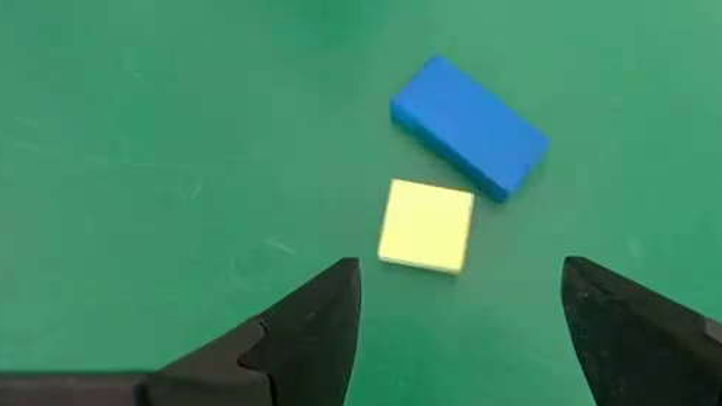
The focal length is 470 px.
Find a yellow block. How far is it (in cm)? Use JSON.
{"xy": [427, 227], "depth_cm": 17.2}
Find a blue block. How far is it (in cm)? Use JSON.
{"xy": [466, 126], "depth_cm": 18.4}
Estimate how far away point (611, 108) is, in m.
0.201
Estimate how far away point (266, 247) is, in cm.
18.3
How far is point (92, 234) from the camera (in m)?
0.183
